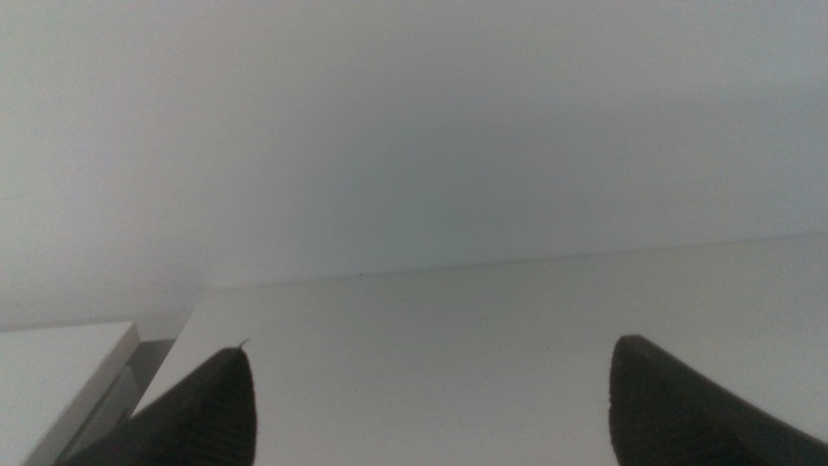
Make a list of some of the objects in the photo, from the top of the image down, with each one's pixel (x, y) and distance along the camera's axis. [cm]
- white cabinet: [507, 364]; 48.4 cm
- white cabinet: [52, 379]; 51.3 cm

